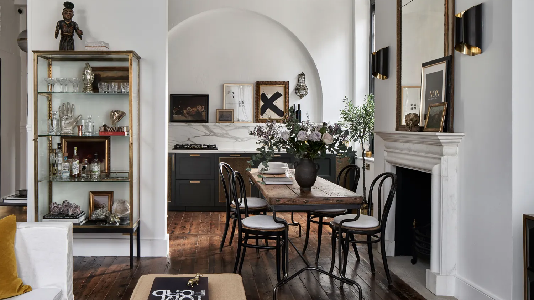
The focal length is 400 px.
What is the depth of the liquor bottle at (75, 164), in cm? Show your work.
Endpoints: (75, 146), (75, 177)
Physical size ~ 29.9 cm
Size in the image = 177 - 146 = 31 px
Distance from the camera = focal length * physical size / size in the image = 400 * 29.9 / 31 = 385.8 cm
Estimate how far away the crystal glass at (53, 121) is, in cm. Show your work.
Endpoints: (54, 111), (54, 135)
Physical size ~ 22.8 cm
Size in the image = 135 - 111 = 24 px
Distance from the camera = focal length * physical size / size in the image = 400 * 22.8 / 24 = 380.0 cm
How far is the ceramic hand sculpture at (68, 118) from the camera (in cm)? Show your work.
Endpoints: (69, 102), (69, 134)
Physical size ~ 30.8 cm
Size in the image = 134 - 102 = 32 px
Distance from the camera = focal length * physical size / size in the image = 400 * 30.8 / 32 = 385.0 cm
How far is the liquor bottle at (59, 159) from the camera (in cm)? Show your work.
Endpoints: (59, 142), (58, 179)
Physical size ~ 35.9 cm
Size in the image = sqrt((59 - 58)**2 + (179 - 142)**2) = 37 px
Distance from the camera = focal length * physical size / size in the image = 400 * 35.9 / 37 = 388.1 cm
